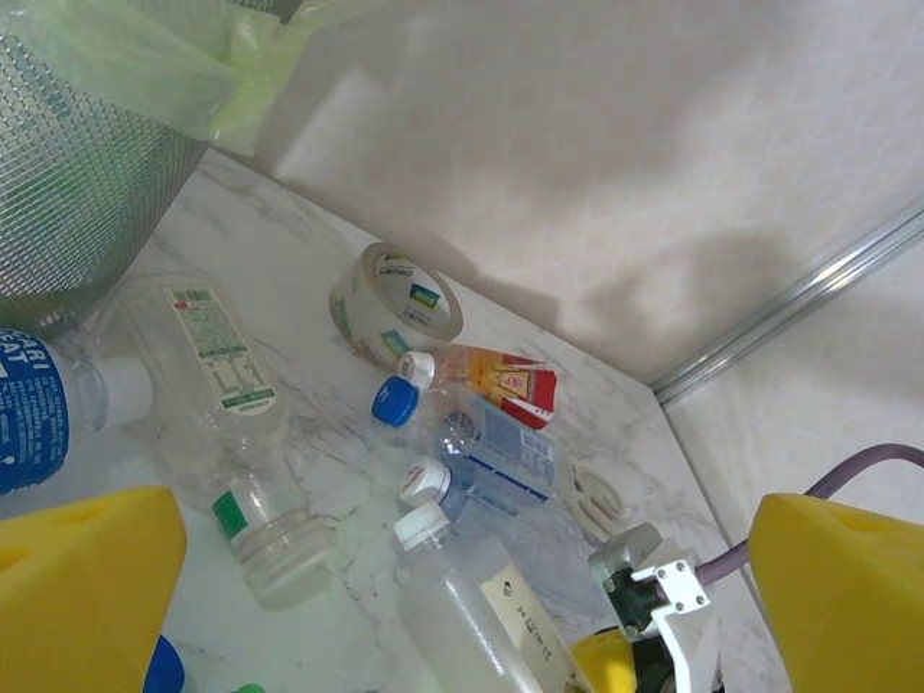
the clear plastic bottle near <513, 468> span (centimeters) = 16.2
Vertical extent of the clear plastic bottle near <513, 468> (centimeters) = 5.8
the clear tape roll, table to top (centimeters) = 4.8
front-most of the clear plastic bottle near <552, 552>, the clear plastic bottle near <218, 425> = clear plastic bottle near <218, 425>
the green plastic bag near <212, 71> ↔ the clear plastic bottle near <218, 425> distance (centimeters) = 14.7
